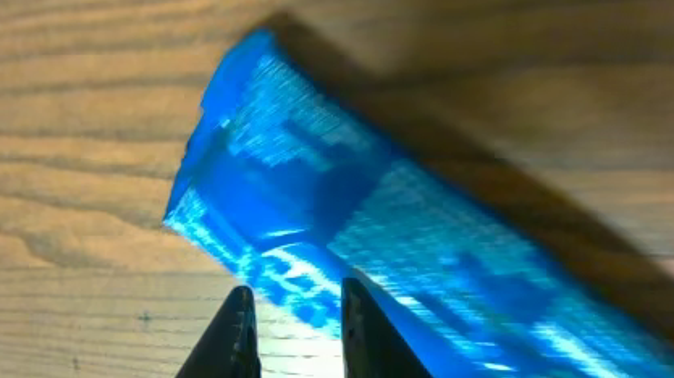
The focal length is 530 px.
Operator: What's the horizontal offset of the blue packet located at (417,235) from the tool tip in this view? Round it. Use a full sentence.
Robot: The sideways correction needed to align the end effector with the blue packet located at (417,235) is 3 centimetres to the right.
